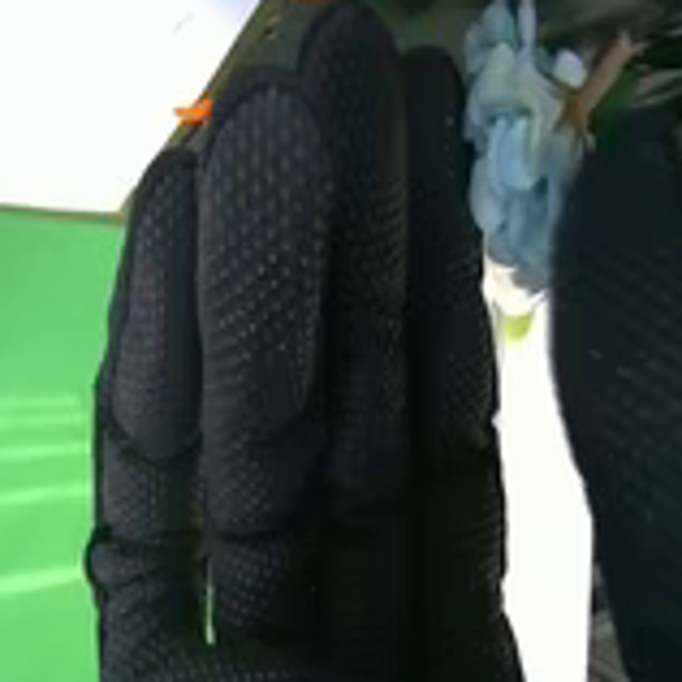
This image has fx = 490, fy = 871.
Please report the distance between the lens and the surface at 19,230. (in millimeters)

Its depth is about 1030 mm.

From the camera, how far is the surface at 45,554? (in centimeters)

Maybe 108.2 cm.

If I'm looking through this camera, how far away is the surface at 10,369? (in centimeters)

About 102.8 cm from the camera.

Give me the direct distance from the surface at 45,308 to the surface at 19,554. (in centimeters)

Straight line: 32.1 cm.

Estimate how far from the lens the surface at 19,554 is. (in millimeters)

About 1049 mm from the camera.

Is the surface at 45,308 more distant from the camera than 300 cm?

Nope.

